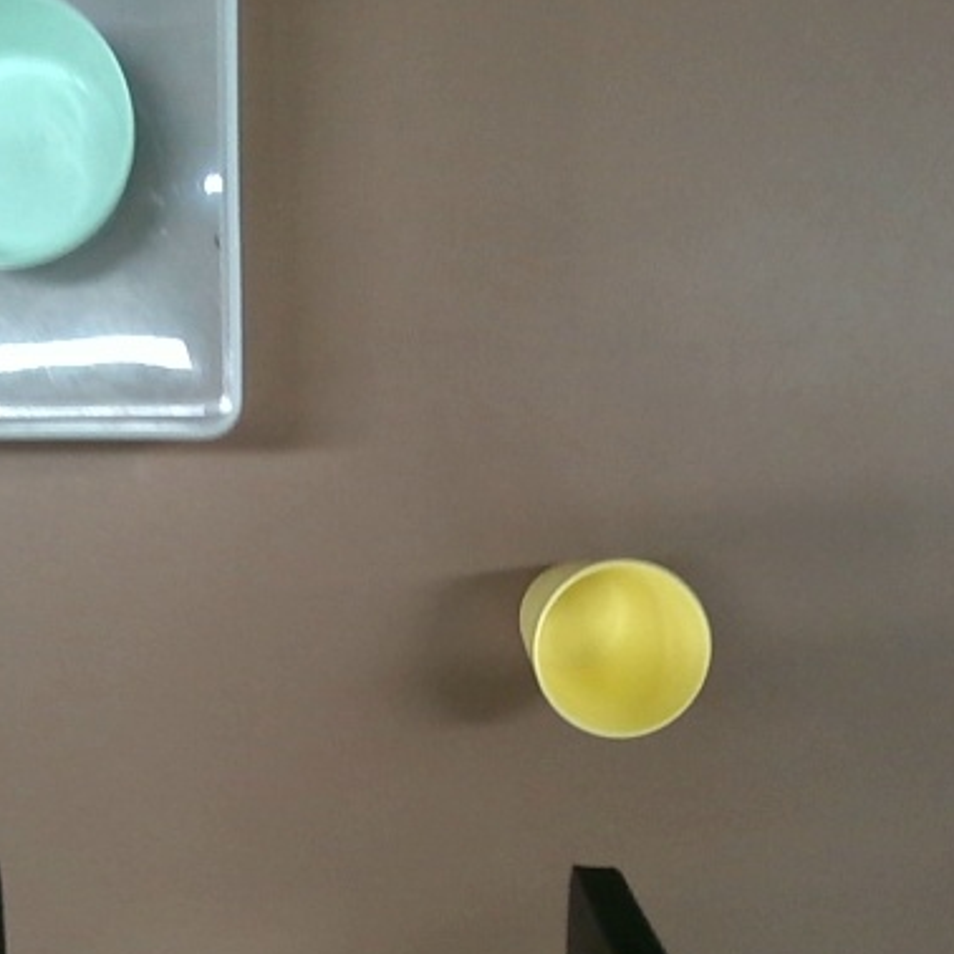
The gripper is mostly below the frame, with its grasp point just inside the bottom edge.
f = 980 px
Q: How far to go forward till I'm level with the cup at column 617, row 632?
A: 317 mm
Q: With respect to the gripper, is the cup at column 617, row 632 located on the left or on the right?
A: Right
